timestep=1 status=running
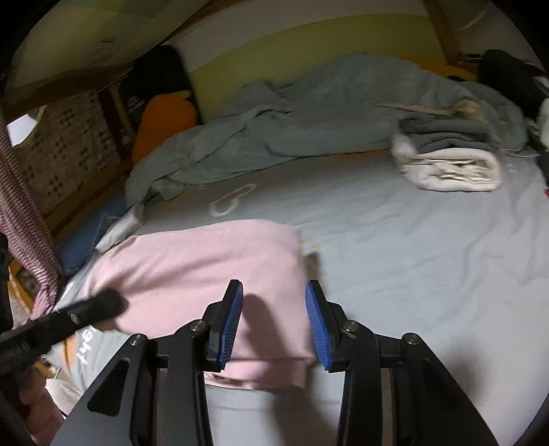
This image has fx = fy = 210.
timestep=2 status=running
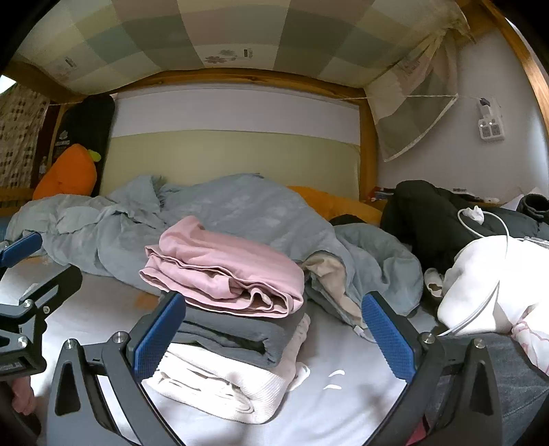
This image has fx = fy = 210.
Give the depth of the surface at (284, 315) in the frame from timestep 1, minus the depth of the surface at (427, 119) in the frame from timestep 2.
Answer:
-393 mm.
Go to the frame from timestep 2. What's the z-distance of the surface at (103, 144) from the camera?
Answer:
800 mm.
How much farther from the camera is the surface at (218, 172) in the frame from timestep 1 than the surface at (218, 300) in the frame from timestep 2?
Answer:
472 mm.
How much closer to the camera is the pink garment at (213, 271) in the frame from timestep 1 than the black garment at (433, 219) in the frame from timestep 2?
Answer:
185 mm.
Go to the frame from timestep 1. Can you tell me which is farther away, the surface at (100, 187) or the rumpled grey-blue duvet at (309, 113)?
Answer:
The surface at (100, 187).
